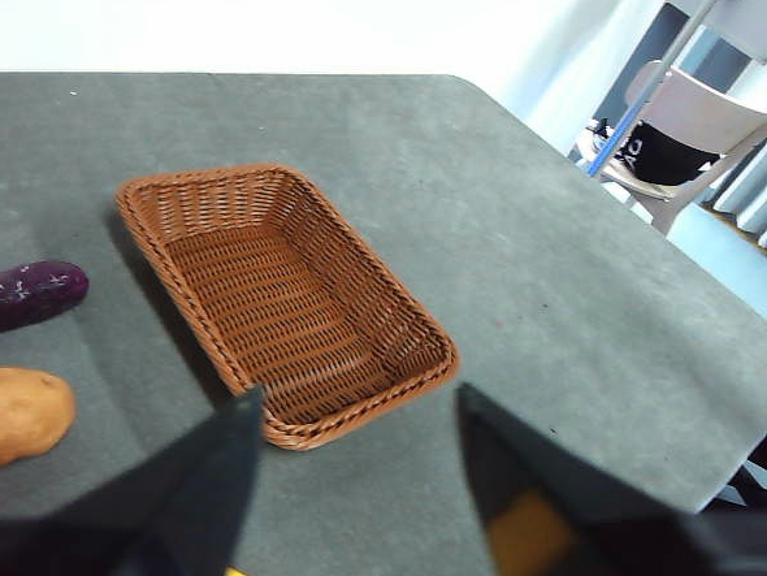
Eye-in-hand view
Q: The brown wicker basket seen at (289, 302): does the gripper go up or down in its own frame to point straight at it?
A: down
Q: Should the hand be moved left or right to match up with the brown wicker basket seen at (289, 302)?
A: left
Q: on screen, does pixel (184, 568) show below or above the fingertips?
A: below
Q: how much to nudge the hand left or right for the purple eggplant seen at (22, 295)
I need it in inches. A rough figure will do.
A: left by 10 in
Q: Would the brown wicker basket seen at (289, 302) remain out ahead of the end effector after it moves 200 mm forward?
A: yes
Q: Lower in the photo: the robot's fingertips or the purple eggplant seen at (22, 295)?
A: the robot's fingertips
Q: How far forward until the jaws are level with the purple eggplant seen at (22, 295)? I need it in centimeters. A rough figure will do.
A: around 29 cm
